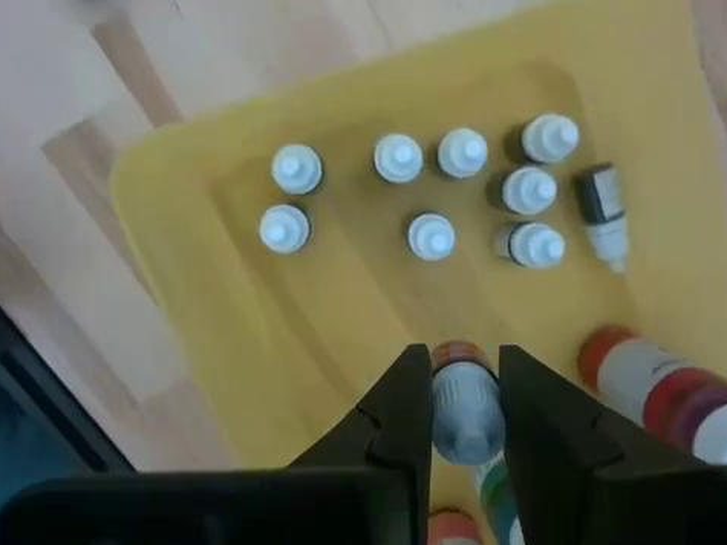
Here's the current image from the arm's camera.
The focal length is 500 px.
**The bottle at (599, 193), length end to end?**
~5.0 cm.

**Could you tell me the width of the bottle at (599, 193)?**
~1.7 cm.

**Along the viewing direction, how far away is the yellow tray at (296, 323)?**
~22.5 cm.

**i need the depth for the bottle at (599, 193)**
~21.2 cm.

